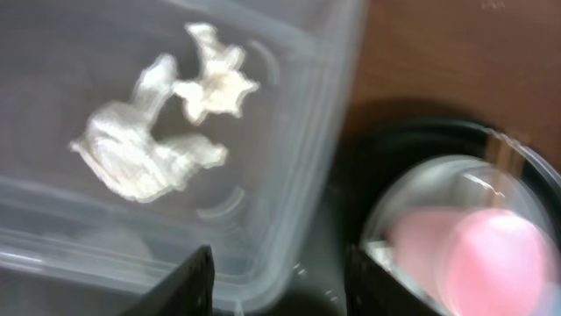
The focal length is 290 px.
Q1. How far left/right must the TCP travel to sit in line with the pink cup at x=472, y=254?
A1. right 4.7 in

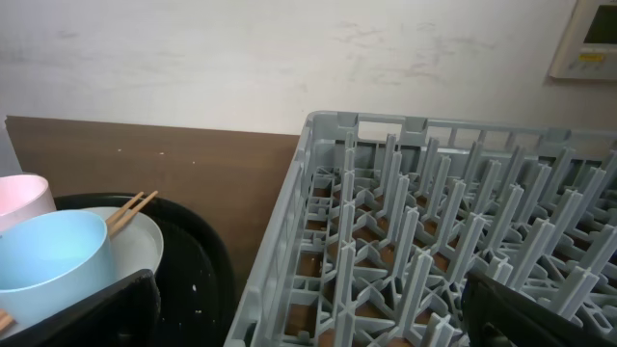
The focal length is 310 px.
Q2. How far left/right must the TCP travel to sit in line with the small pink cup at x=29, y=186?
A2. left 10.3 in

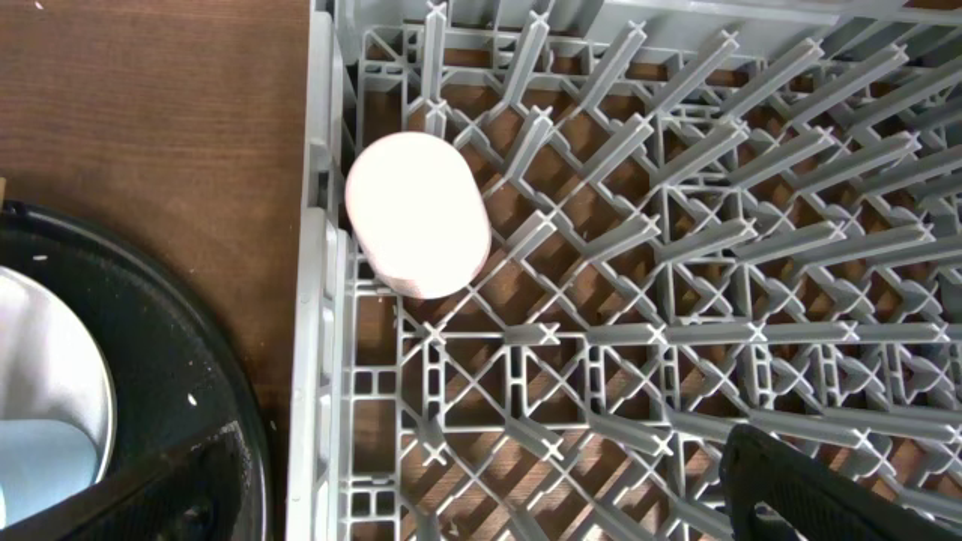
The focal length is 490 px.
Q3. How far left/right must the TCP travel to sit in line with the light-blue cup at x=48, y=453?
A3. left 8.4 in

